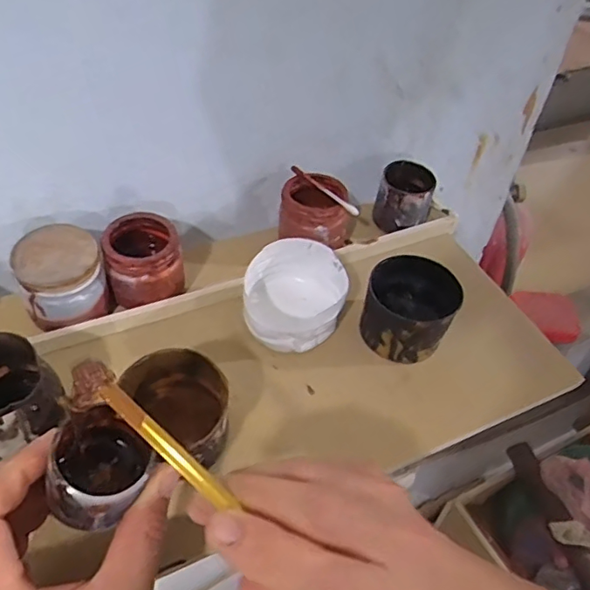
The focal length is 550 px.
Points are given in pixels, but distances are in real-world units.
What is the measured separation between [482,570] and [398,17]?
39.1 centimetres

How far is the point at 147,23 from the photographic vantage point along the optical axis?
0.342 m

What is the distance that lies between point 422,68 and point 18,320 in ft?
1.260

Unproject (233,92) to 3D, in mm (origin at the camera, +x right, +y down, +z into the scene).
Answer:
(-46, -150, 405)

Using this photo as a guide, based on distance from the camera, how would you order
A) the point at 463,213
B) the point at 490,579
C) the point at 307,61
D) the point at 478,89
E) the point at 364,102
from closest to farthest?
the point at 490,579, the point at 307,61, the point at 364,102, the point at 478,89, the point at 463,213

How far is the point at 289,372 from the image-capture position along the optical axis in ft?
1.294

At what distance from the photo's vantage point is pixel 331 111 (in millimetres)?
452

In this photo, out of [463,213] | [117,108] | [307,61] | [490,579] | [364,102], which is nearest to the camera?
[490,579]

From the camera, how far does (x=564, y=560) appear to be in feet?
3.085

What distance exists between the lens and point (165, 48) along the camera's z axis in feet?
1.174

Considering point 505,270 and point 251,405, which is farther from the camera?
point 505,270

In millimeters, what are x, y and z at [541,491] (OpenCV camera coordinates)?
(444, 355, 986)

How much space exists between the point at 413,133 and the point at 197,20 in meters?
0.236

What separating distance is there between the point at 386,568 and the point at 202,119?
32.1 cm

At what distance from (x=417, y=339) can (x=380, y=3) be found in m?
0.249

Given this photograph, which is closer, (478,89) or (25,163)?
(25,163)

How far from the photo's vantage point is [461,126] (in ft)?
1.762

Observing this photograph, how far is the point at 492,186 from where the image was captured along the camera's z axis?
2.026 ft

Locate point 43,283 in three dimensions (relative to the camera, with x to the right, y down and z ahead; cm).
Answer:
(-16.4, -0.8, 35.7)

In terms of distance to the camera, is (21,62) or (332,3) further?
(332,3)

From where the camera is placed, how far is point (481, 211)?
64.4 cm

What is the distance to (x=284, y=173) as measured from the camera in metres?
0.467

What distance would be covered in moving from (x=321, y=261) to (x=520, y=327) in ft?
0.551
